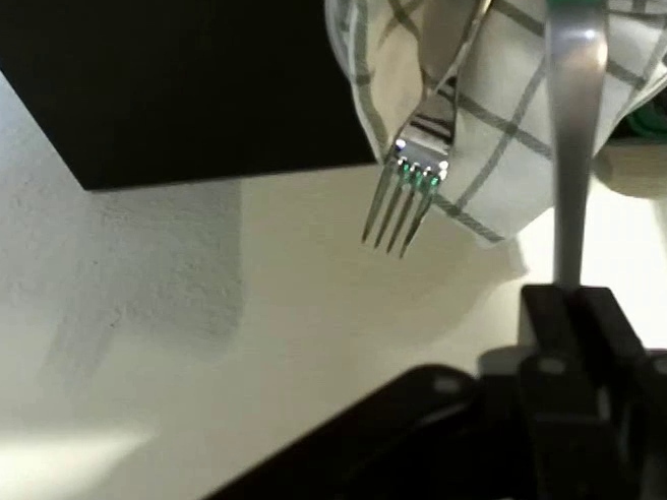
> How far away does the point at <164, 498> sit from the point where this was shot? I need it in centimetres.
roughly 38.2 centimetres
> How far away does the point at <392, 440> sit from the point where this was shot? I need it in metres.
roughly 0.104 metres
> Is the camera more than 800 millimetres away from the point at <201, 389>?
nope
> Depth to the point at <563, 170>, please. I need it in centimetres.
roughly 16.2 centimetres
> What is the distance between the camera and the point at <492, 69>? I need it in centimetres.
roughly 27.8 centimetres
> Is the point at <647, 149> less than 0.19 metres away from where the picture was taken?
nope
